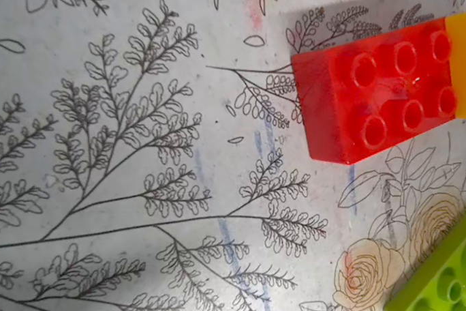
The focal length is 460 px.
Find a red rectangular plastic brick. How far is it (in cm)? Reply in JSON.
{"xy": [377, 95], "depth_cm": 13.8}
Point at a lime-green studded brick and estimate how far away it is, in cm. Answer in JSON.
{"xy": [450, 286], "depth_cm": 17.6}
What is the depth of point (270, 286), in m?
0.148
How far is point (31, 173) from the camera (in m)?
0.107
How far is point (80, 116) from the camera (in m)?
0.111
